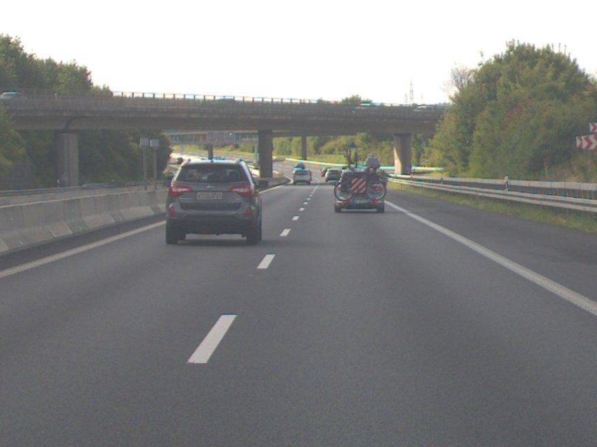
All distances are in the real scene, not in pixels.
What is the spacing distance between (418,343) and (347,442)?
23.7 ft

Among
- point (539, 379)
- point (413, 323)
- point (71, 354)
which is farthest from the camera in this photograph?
point (413, 323)

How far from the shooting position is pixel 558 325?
75.2ft

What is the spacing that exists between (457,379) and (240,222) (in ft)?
94.0

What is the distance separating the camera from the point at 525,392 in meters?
16.0

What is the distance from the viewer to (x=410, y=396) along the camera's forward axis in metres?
15.8

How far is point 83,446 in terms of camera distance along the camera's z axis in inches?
511

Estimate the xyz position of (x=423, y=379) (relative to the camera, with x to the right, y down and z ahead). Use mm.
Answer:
(891, 1102, 16819)

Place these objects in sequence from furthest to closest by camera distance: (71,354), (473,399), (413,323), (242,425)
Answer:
1. (413,323)
2. (71,354)
3. (473,399)
4. (242,425)

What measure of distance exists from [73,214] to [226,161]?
5502mm

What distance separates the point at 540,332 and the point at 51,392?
22.1 feet

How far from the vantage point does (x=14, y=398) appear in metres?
15.6

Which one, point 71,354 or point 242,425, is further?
point 71,354

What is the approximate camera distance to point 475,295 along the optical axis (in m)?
27.9

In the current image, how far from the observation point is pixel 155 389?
16364mm

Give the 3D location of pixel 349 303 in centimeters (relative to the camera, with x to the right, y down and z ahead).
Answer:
(57, 89, 2614)

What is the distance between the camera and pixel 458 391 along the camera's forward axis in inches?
635

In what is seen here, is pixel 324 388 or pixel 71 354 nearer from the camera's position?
pixel 324 388

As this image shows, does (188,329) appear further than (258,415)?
Yes

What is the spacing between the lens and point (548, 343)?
20434 mm

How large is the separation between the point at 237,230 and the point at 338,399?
30557 millimetres

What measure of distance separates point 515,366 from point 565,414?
3.33 m

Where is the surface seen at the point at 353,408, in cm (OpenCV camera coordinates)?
(35, 116, 1494)
